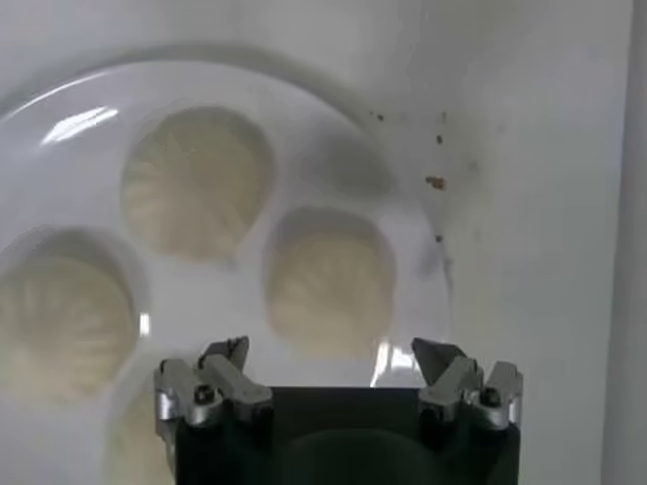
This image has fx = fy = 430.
If you stretched a string from the surface at (394, 157) straight to the surface at (471, 137), how long would it be in centimetres?
Answer:
around 5.7 cm
Which is at a greater distance from the camera, the surface at (282, 396) or the surface at (394, 157)?
Answer:
the surface at (394, 157)
Next: the surface at (108, 399) or the surface at (471, 137), which is closer to the camera?
Answer:
the surface at (108, 399)
Estimate the camera's range to the surface at (312, 161). Give it in centimetres.
Answer:
around 26.6 cm
Give me the depth of the surface at (374, 293). Give it in centimetres.
Answer:
around 28.5 cm
